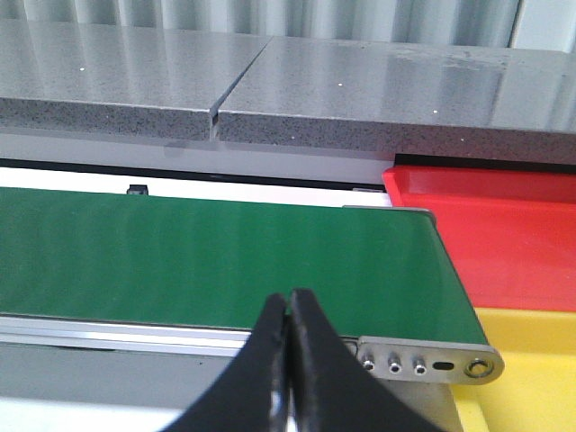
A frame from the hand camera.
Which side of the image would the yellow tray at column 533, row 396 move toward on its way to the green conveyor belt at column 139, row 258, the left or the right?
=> left
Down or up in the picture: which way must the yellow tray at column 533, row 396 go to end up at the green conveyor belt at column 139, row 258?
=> up
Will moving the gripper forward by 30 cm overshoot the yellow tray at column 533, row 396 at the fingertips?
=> yes
